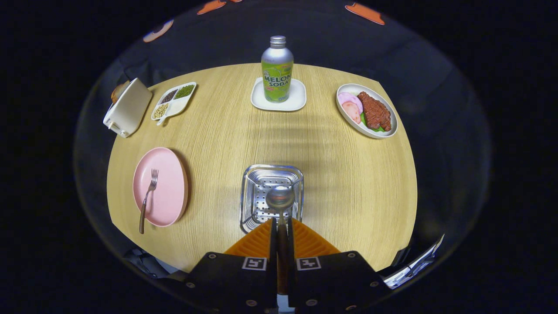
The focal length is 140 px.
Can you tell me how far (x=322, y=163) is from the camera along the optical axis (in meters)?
0.277

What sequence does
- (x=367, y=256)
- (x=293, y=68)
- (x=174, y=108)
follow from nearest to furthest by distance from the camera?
1. (x=367, y=256)
2. (x=174, y=108)
3. (x=293, y=68)

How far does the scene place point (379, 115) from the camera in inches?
11.22

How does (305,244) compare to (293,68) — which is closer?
(305,244)

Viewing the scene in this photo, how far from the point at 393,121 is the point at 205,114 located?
1.657 feet

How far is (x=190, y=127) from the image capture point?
300mm

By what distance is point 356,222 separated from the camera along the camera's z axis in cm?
23.8

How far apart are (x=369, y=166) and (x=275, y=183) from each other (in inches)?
8.20

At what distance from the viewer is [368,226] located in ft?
0.767

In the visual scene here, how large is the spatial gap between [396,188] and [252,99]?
436mm

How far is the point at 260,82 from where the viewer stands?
1.110ft

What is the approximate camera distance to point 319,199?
0.254 meters

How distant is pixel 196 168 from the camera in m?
0.269

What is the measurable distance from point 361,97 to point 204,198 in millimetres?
475

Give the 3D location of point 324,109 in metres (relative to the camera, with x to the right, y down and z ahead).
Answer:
(0.103, -0.151, 0.322)

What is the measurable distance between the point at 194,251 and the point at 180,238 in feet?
0.157

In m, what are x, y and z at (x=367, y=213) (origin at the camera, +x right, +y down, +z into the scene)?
(0.179, 0.121, 0.244)

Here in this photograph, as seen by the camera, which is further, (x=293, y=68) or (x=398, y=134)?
(x=293, y=68)

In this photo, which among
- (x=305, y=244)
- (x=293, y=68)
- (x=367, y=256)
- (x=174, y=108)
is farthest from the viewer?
(x=293, y=68)

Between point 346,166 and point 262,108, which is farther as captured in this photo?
point 262,108

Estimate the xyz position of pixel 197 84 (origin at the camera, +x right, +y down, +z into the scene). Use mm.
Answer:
(-295, -309, 357)

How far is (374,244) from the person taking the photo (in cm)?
21.8

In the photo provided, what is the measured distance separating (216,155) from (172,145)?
144 millimetres
